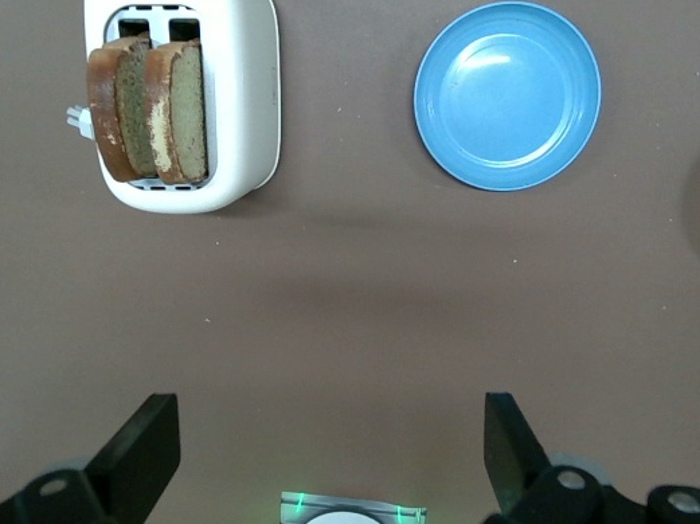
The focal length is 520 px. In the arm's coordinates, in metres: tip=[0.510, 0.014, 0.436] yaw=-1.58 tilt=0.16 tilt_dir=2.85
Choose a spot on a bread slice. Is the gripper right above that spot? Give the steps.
Bread slice: pixel (175, 73)
Spot straight below the gripper: (373, 169)
Offset right in the image: about -0.135 m
Offset up in the image: about 0.107 m
Image right, in the arm's axes = (cos(yaw), sin(yaw)) = (cos(-1.58), sin(-1.58)) = (-0.009, -1.000)
Image up, in the arm's axes = (-sin(yaw), cos(yaw)) = (1.000, -0.009)
Move = offset right * image right + offset up * image up = -0.135 * (-0.009, -1.000) + 0.107 * (1.000, -0.009) = (0.108, 0.134) m
Target = tip + move = (0.510, 0.014) + (0.108, 0.134) = (0.618, 0.148) m
Distance to move = sqrt(0.108^2 + 0.134^2) = 0.172 m
Lined up (within 0.02 m)? 0.172 >= 0.02, so no
